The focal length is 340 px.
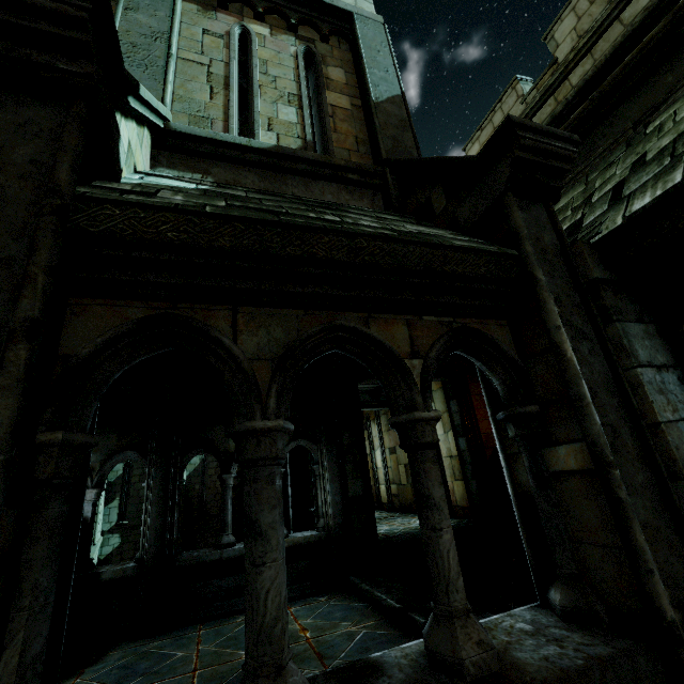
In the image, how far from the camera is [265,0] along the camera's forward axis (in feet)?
17.5

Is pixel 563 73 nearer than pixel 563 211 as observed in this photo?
No

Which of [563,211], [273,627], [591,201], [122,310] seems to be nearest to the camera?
[273,627]

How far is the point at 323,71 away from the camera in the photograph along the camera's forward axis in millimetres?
5238

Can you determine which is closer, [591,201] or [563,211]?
[591,201]

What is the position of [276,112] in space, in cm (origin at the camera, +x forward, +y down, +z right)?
(454, -304, -87)

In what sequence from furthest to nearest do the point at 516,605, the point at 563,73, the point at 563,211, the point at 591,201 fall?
the point at 563,73, the point at 516,605, the point at 563,211, the point at 591,201

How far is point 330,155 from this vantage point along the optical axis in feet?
14.7

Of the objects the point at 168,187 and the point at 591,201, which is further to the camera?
the point at 591,201

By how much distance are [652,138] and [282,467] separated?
7.14 metres

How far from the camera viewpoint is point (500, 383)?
254 cm

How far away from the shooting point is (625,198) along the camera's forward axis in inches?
101

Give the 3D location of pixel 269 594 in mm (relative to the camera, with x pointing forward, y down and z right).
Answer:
(1545, 1142, -326)

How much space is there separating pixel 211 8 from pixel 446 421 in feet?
32.1

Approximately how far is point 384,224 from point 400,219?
2.76ft

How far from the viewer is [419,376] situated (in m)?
2.20

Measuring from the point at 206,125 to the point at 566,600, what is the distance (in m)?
5.44

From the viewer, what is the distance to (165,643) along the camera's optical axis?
489cm

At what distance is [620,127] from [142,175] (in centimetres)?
486

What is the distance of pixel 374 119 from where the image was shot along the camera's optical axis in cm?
475

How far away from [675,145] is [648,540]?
2.61 metres

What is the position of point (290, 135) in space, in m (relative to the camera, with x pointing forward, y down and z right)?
(4.45, -2.69, -0.67)

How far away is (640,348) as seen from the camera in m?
2.25
